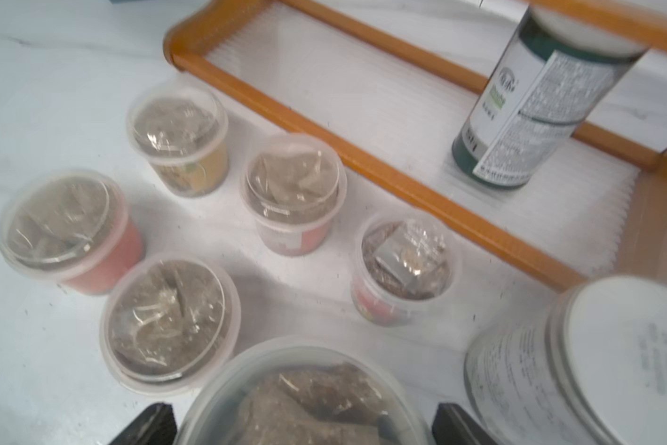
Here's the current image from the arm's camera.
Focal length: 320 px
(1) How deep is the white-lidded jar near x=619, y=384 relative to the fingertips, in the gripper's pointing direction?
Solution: 3.6 cm.
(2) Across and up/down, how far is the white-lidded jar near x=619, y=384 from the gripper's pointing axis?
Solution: 13.7 cm right / 2.6 cm down.
